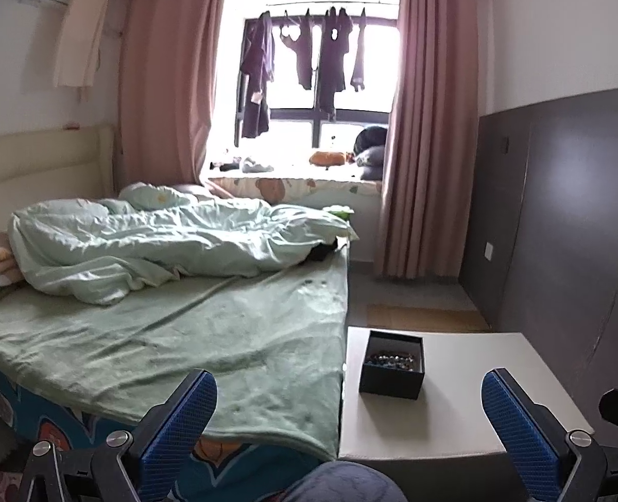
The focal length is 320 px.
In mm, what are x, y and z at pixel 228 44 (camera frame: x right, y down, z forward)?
(-756, -1819, 2298)

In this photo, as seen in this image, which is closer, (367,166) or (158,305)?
(158,305)

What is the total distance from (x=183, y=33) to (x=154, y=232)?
5.480ft

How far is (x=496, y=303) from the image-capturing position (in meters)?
1.429

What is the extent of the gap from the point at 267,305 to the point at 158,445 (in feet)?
2.388

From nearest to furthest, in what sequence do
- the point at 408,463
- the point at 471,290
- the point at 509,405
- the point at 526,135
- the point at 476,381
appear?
1. the point at 509,405
2. the point at 408,463
3. the point at 476,381
4. the point at 526,135
5. the point at 471,290

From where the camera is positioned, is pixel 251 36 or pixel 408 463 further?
pixel 251 36

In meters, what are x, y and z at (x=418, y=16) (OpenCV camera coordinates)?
(0.623, -1.506, 1.515)

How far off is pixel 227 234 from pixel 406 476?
94.8cm

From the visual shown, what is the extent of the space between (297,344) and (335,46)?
2407 mm

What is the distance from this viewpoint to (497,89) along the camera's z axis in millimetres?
1519

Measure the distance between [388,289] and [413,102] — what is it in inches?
46.65

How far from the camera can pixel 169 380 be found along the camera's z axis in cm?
49.7

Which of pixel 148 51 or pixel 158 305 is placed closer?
pixel 158 305

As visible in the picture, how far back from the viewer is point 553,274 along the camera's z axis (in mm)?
946

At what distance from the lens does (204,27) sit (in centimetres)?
172.4

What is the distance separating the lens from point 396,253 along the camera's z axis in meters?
1.982

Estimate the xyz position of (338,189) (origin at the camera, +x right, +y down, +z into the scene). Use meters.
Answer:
(0.186, -0.409, 2.065)

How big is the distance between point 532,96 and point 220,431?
1725mm

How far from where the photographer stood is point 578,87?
0.747 m

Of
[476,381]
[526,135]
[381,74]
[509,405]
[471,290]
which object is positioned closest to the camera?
[509,405]

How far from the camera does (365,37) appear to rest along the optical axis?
210.4cm

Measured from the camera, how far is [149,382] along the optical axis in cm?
48.4
